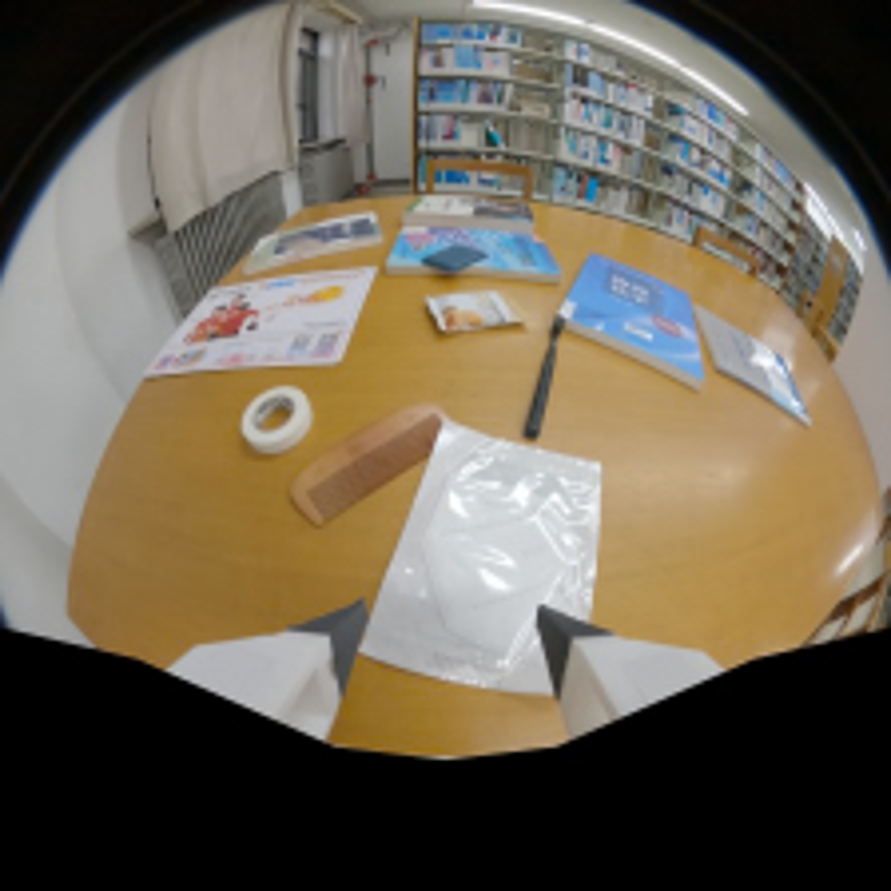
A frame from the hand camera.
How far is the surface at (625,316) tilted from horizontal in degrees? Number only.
1
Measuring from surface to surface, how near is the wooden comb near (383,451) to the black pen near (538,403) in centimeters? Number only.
7
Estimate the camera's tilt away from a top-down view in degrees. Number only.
36
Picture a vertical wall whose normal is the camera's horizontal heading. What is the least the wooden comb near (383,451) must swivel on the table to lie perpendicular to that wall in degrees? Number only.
50
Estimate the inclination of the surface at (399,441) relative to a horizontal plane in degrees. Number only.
7
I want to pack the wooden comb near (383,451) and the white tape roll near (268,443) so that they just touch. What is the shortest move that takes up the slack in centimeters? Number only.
3
